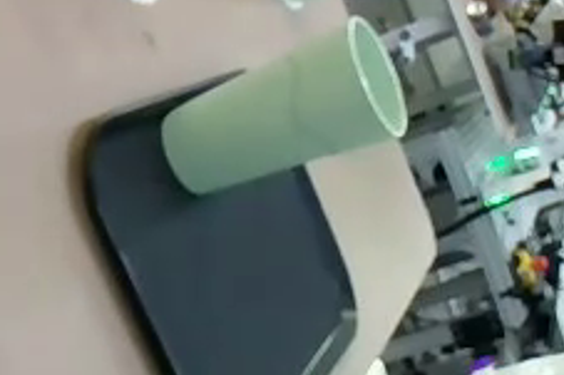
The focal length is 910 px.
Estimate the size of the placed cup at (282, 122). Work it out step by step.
Real span ~ 17.3 cm
Endpoints: (178, 175), (393, 68)
Span in the image = sqrt((393 - 178)**2 + (175 - 68)**2) = 240 px
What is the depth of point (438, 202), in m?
2.56
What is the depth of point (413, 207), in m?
1.18
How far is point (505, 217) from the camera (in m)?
2.46
